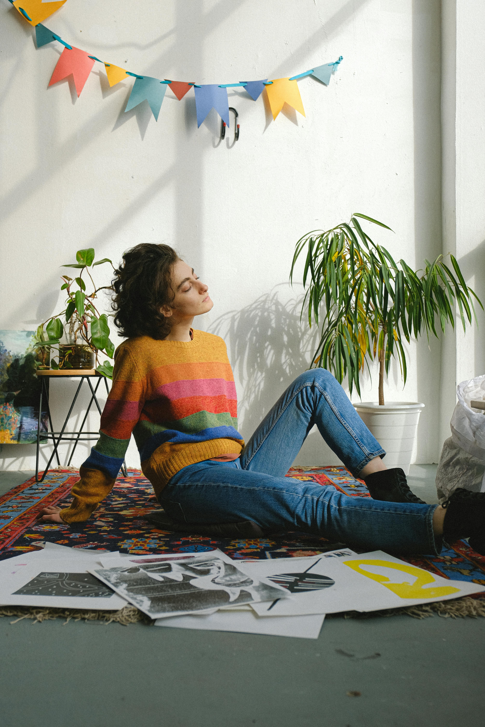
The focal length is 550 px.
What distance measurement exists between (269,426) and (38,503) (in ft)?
2.90

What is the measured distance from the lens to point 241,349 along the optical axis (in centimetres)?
265

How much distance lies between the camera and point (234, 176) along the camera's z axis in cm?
265

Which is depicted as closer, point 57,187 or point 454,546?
point 454,546

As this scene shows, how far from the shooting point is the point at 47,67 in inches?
101

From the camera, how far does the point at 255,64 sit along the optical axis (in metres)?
2.67

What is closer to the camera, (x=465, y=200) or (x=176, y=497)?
(x=176, y=497)

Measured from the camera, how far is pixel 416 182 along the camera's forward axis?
274cm

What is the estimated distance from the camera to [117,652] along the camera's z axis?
2.58 ft

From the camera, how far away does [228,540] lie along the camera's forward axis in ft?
4.31

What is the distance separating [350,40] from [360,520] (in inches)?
98.7

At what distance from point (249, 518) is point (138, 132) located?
204cm

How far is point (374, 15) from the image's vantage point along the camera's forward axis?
273cm

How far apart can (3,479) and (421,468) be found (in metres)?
1.86

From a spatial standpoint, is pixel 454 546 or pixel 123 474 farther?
pixel 123 474

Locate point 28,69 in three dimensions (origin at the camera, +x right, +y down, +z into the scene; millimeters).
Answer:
(-991, -1360, 2553)

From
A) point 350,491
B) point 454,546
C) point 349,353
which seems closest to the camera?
point 454,546

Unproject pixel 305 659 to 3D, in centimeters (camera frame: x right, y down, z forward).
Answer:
(9, 41, 76)

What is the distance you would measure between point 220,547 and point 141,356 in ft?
1.66

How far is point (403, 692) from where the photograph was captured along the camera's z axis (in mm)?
681

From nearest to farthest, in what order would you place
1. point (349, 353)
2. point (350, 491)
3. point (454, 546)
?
point (454, 546) < point (350, 491) < point (349, 353)

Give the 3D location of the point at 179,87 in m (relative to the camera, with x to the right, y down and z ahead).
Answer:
(-0.30, -1.30, 2.60)

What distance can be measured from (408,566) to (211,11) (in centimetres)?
265
